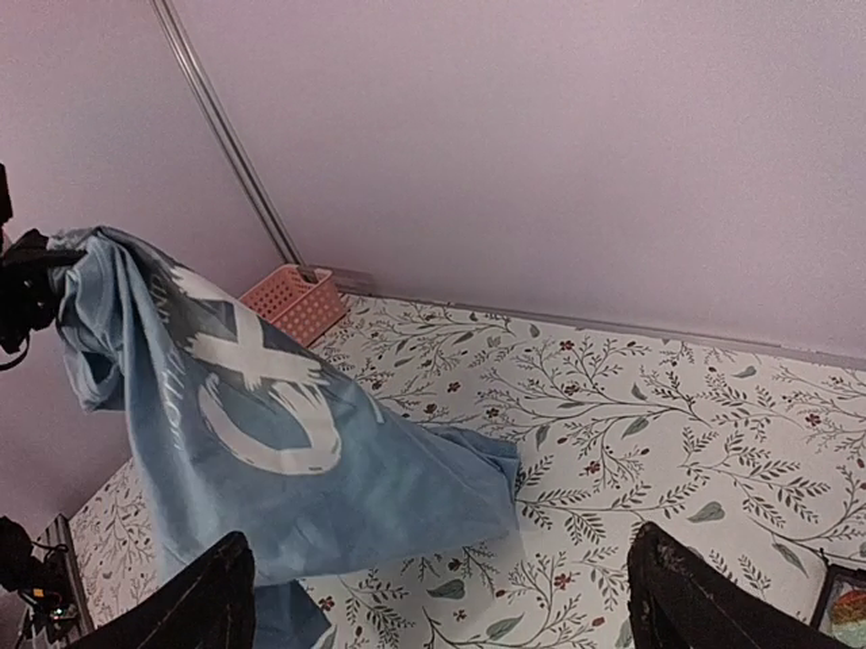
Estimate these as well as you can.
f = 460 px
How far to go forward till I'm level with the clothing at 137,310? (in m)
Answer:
0.18
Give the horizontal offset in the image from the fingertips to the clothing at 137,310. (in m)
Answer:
left: 0.20
